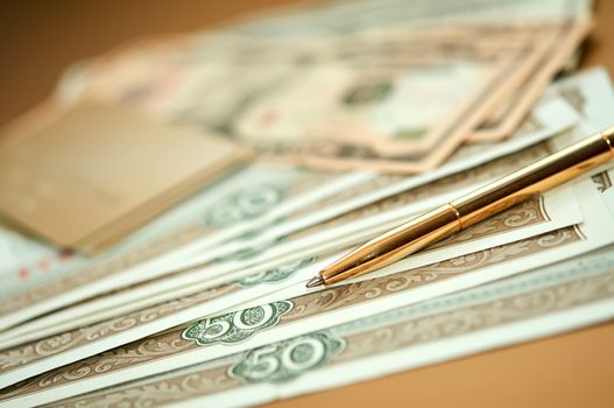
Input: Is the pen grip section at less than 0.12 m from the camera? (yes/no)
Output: No
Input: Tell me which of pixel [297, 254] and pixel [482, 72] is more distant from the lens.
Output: pixel [482, 72]
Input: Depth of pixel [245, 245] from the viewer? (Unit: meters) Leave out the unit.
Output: 0.317
